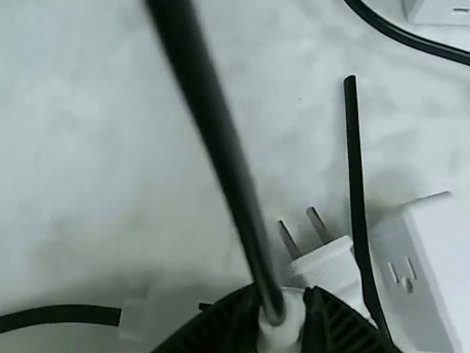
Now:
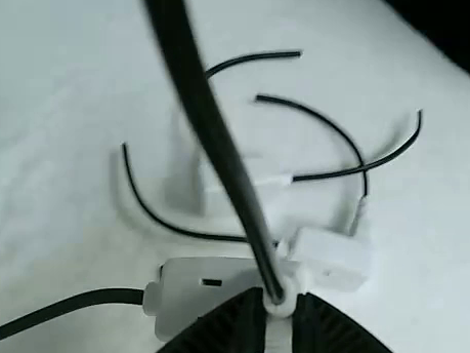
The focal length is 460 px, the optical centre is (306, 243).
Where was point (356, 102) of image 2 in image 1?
out of view
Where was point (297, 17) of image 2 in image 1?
out of view
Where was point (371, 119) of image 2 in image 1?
out of view
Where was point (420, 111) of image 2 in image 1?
out of view
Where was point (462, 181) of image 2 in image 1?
out of view
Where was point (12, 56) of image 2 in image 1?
out of view
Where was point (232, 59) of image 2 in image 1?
out of view
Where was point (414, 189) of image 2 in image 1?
out of view
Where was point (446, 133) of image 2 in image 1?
out of view
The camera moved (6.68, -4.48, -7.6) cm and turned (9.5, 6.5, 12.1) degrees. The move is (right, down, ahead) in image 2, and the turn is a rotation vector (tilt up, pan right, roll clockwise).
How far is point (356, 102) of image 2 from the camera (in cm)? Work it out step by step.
Match in image 1: out of view, so can't triangulate
Depth ~ 33.8 cm
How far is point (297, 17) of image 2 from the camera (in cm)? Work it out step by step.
Match in image 1: out of view, so can't triangulate
Depth ~ 35.9 cm
